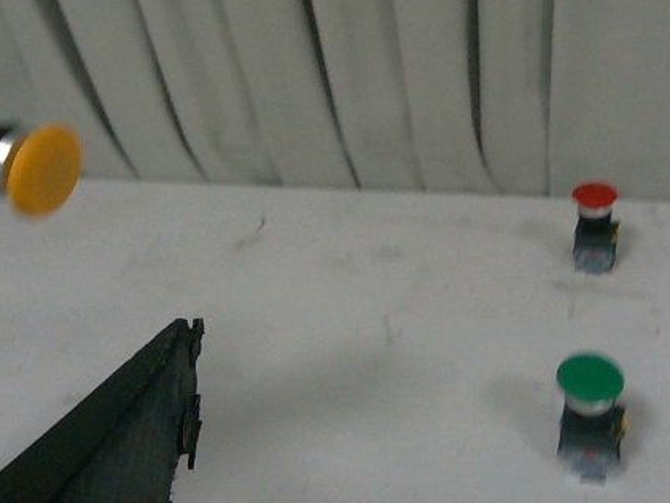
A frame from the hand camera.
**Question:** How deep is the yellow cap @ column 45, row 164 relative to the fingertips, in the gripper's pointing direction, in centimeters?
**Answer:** Approx. 13.4 centimeters.

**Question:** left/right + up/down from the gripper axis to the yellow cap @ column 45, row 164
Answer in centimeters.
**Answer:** Left: 13.6 centimeters and down: 4.6 centimeters.

